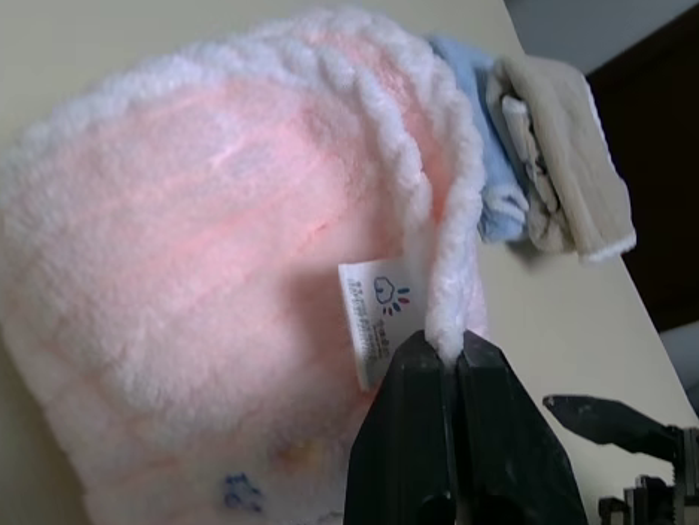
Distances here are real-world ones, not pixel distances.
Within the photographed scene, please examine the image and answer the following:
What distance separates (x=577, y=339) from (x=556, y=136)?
0.574 feet

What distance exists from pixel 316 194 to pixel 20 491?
134 mm

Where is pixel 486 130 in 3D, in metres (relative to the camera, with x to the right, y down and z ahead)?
(0.104, -0.099, 0.443)

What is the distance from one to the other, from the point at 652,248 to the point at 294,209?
1.994 meters

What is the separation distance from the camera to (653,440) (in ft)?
0.916

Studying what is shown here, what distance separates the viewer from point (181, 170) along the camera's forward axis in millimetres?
128

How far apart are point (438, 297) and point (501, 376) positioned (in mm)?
20

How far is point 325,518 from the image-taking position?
122 mm

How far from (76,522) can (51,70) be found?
0.177 metres

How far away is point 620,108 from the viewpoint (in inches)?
74.32

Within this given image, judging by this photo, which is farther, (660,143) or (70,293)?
(660,143)

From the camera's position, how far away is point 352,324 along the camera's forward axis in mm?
121

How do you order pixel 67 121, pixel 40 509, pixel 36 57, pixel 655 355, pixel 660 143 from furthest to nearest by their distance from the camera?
pixel 660 143
pixel 655 355
pixel 36 57
pixel 40 509
pixel 67 121

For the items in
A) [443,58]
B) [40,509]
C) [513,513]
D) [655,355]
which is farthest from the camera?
[655,355]

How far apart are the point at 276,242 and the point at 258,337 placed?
0.071ft

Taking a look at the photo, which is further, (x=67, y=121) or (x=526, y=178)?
(x=526, y=178)

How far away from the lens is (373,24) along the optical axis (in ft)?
0.459

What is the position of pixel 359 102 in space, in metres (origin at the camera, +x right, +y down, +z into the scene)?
(0.002, -0.036, 0.133)

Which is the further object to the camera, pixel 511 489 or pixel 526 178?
pixel 526 178

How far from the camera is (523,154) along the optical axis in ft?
1.420

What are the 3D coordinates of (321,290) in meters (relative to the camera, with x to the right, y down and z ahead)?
(-0.006, 0.006, 0.133)

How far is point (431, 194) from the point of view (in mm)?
127

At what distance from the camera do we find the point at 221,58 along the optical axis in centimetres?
13.5
